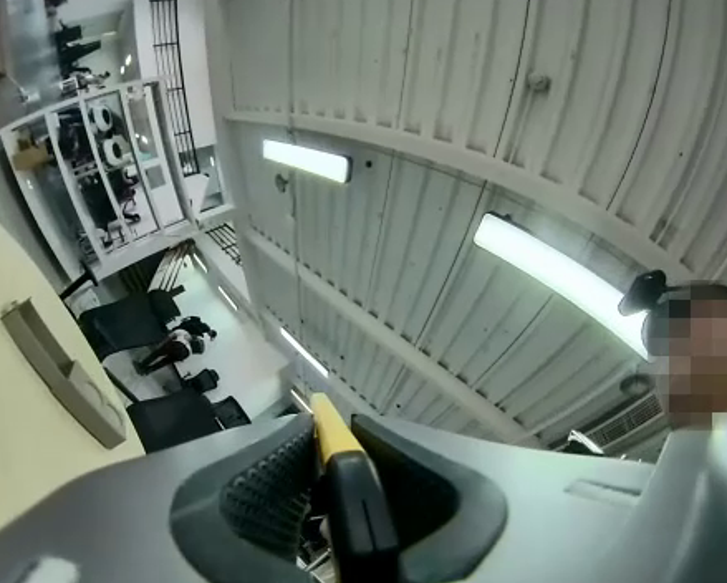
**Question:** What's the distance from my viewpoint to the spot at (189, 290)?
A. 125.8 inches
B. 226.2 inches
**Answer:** B. 226.2 inches

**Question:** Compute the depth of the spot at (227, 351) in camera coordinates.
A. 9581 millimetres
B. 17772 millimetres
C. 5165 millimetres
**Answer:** C. 5165 millimetres

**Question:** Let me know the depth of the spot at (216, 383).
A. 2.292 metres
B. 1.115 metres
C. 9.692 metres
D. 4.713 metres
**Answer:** D. 4.713 metres

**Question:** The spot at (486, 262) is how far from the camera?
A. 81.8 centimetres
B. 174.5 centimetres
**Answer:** B. 174.5 centimetres

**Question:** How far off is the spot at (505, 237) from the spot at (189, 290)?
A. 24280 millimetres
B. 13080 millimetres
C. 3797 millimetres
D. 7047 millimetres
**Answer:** D. 7047 millimetres

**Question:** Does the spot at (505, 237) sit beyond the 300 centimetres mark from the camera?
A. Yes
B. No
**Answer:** B. No

